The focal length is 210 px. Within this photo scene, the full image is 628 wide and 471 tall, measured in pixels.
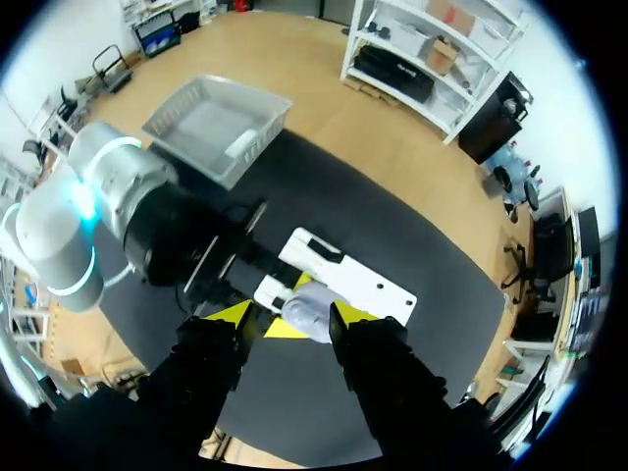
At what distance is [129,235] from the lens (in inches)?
3.67

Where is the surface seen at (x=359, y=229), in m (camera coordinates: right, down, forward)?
(0.121, 0.000, 0.413)

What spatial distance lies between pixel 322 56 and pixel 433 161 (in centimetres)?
161.7

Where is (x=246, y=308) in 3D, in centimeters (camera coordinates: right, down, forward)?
(-2.8, 4.2, 10.2)

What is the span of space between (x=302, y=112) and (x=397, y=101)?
910 millimetres

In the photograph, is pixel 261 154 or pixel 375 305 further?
pixel 261 154

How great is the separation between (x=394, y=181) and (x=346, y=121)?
0.596 meters

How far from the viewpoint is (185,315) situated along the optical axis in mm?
345

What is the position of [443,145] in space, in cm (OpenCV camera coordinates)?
(128.6, -75.3, 144.0)

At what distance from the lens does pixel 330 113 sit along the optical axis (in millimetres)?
1446

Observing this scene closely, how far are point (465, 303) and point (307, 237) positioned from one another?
438mm

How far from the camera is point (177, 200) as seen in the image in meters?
0.106

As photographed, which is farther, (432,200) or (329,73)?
(329,73)

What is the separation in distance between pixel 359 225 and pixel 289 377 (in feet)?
1.113

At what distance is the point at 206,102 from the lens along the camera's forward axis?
1.615 feet

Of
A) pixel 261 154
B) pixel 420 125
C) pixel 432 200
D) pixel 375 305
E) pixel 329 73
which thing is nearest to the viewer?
pixel 375 305

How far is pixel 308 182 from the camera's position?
0.436m

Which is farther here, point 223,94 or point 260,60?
point 260,60

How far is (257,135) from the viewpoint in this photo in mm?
368

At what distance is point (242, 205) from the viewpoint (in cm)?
41.4

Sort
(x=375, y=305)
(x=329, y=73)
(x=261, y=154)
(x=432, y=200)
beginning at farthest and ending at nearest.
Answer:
(x=329, y=73)
(x=432, y=200)
(x=261, y=154)
(x=375, y=305)

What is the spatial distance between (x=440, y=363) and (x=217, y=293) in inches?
20.33

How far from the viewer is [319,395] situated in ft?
1.043
